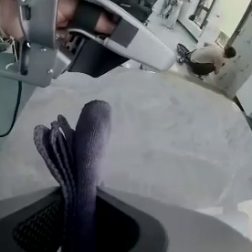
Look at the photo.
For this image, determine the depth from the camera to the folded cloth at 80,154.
Its depth is about 8.3 cm.
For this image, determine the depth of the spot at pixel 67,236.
Its depth is about 8.0 cm.
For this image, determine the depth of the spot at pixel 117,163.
Its depth is about 21.9 cm.
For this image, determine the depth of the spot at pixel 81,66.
Its depth is about 16.3 cm.
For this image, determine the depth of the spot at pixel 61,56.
Its depth is about 11.6 cm.
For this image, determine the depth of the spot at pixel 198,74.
Its depth is about 273.3 cm.
